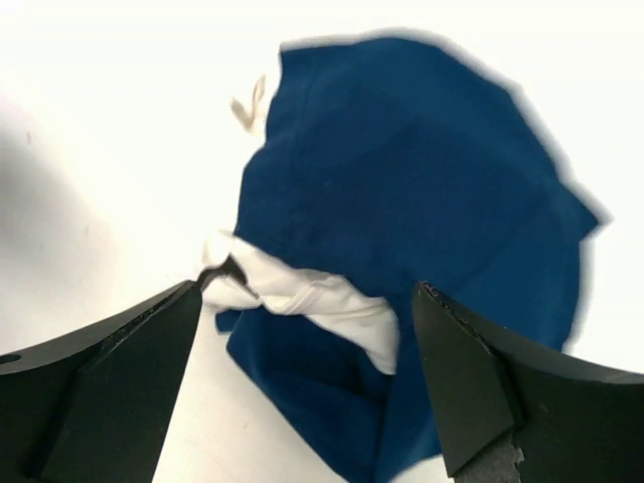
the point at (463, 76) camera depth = 24 centimetres.
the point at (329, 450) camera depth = 24 centimetres.
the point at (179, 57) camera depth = 35 centimetres.
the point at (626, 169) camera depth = 28 centimetres.
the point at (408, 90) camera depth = 23 centimetres.
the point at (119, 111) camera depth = 36 centimetres.
